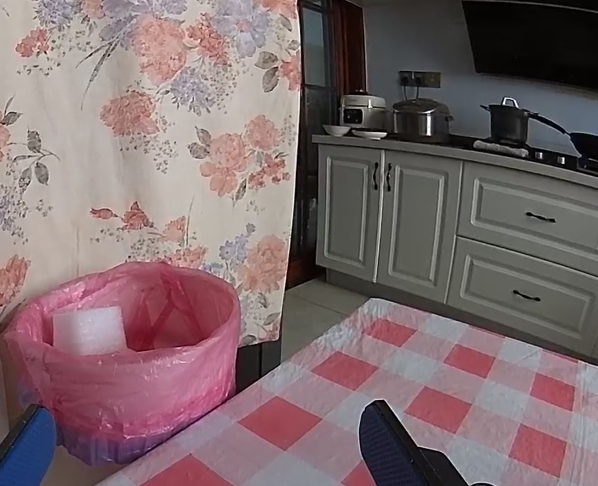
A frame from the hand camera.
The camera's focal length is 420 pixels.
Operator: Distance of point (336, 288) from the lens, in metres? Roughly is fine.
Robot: ~2.3 meters
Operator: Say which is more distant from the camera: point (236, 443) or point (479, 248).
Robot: Point (479, 248)
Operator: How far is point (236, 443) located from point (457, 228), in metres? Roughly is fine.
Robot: ~1.6 meters
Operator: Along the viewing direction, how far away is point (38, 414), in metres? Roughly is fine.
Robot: ~0.1 meters
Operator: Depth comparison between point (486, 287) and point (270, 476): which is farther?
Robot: Point (486, 287)
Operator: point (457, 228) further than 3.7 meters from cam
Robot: No
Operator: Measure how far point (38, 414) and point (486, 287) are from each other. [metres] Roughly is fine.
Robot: ~1.9 meters
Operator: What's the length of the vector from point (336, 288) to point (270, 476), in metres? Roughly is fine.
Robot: ~2.0 meters
